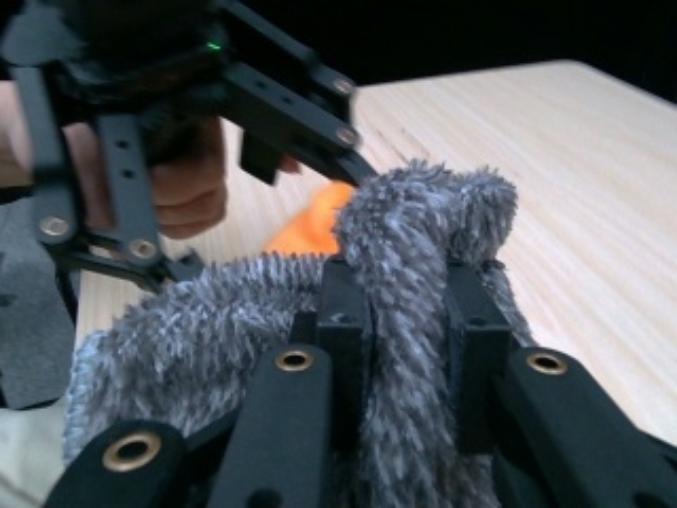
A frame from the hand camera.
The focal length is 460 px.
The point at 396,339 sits 7.8cm from the camera.
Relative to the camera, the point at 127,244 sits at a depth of 12.3cm.
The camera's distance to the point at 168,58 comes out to 14.8cm.
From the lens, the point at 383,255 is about 8.3cm away.
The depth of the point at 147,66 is 14.5cm.
